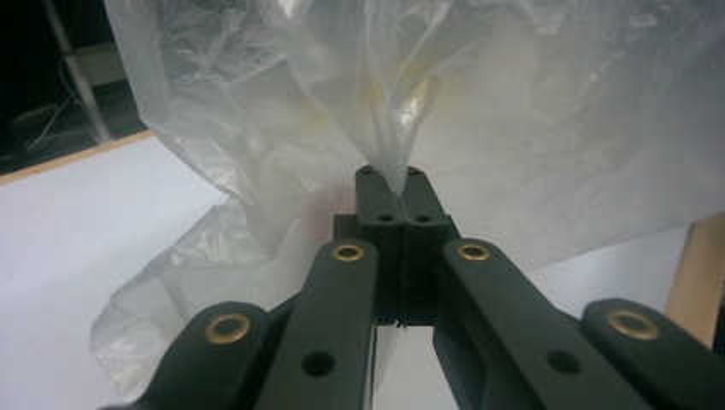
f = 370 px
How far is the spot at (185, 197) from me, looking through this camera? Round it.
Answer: approx. 14 inches
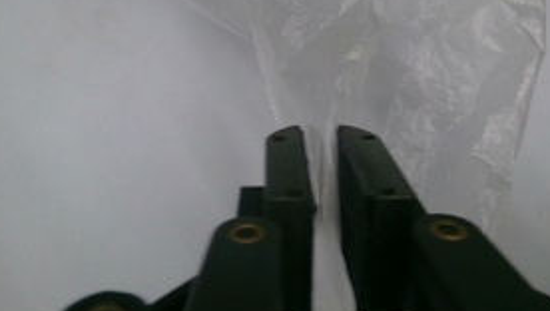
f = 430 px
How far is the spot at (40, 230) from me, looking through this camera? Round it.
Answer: approx. 6 inches
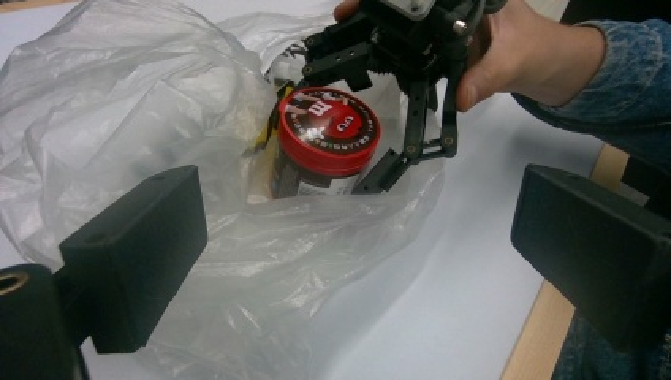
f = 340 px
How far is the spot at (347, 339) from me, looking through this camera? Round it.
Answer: approx. 8 inches
